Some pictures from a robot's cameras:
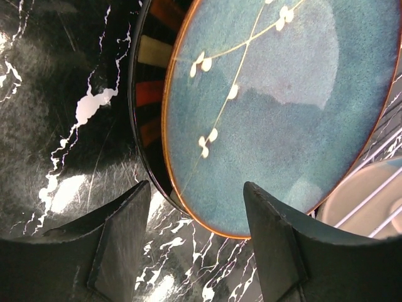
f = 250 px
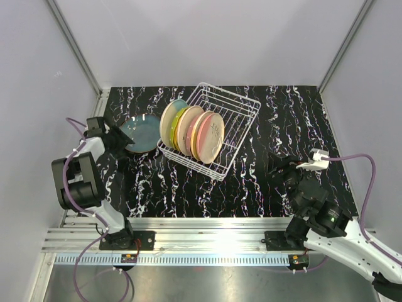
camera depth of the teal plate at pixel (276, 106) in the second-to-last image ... 183 mm
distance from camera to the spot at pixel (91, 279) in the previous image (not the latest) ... 65 mm
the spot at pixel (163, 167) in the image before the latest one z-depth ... 144 mm
